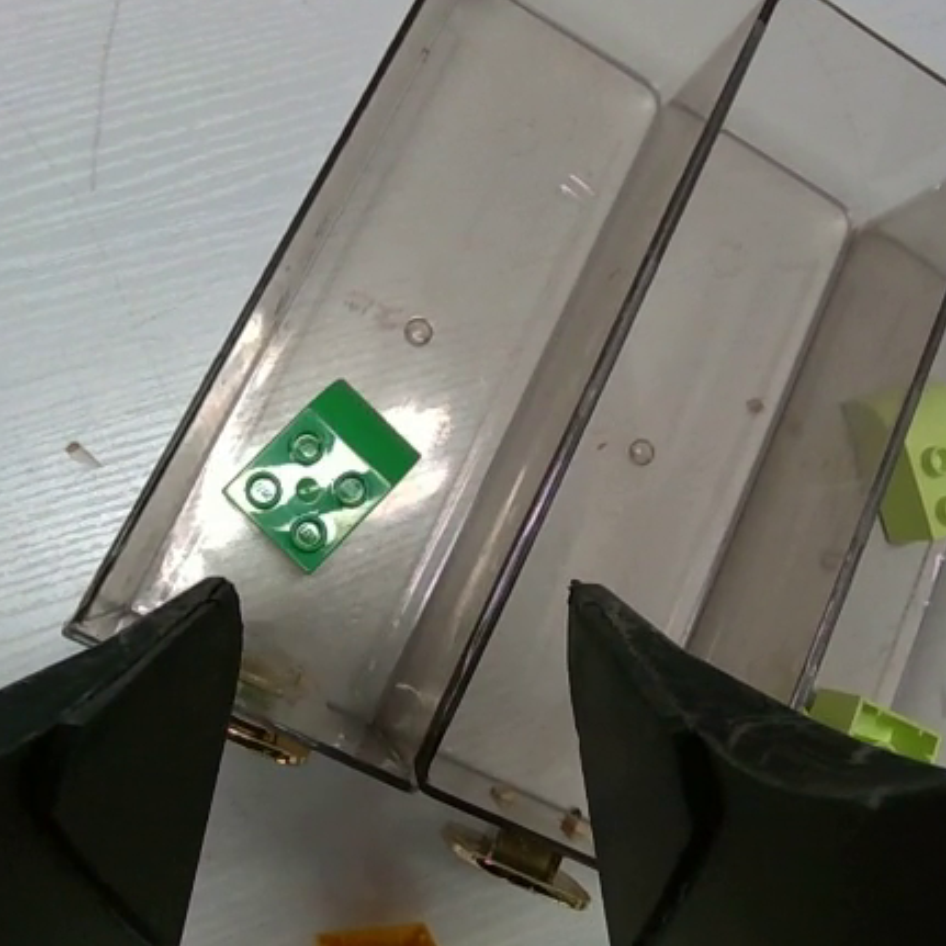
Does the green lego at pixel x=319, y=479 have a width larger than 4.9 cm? No
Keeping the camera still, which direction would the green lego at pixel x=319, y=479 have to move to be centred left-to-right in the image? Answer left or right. Right
